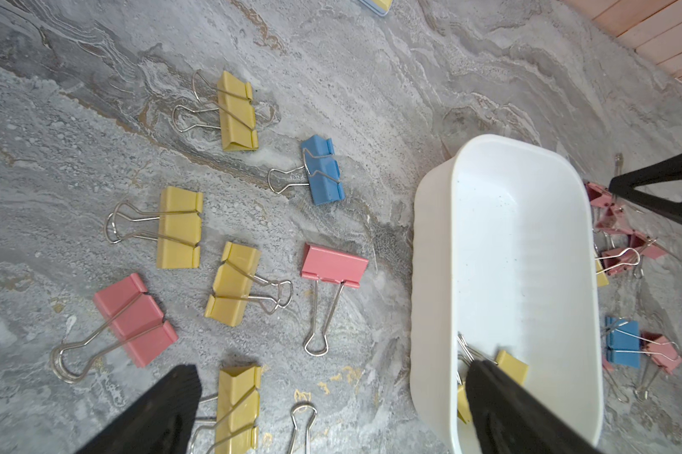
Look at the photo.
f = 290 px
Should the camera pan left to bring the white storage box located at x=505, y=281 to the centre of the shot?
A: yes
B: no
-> B: no
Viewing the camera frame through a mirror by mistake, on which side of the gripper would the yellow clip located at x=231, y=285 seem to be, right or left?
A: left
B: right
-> B: right
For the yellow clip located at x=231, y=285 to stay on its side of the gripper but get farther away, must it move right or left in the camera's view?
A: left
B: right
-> A: left
